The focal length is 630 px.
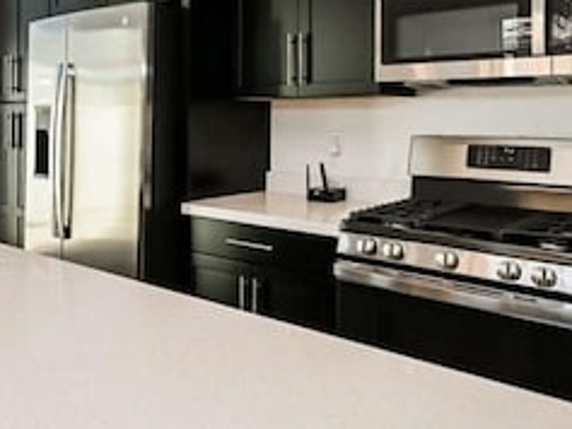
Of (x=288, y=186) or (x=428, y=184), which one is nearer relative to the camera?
(x=428, y=184)

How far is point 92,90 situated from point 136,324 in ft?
5.63

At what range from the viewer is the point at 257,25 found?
2.63m

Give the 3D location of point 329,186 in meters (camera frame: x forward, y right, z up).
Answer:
(2.81, 0.17, 0.14)

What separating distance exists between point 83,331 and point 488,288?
118 cm

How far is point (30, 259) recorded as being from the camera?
165cm

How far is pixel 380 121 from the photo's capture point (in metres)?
2.68

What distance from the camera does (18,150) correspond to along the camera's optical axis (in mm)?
3211

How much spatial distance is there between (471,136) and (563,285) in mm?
847

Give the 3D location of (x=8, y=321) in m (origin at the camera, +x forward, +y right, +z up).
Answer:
(1.16, -0.52, -0.20)

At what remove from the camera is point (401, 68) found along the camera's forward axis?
2.25m

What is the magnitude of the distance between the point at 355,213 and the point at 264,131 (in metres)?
0.96

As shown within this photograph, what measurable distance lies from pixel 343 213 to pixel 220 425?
5.45ft

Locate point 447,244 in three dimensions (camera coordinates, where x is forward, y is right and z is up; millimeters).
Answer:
(1944, 457, -71)

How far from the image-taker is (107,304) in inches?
50.6

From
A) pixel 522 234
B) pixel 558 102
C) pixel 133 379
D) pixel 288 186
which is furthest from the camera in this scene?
pixel 288 186

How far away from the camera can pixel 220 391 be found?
92cm

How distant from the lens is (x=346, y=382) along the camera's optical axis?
97cm

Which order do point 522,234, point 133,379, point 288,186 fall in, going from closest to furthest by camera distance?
point 133,379, point 522,234, point 288,186

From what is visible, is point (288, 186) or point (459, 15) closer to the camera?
point (459, 15)

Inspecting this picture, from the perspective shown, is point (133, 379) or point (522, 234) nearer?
point (133, 379)

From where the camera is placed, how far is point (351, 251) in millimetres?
2111

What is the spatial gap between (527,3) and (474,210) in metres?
0.72
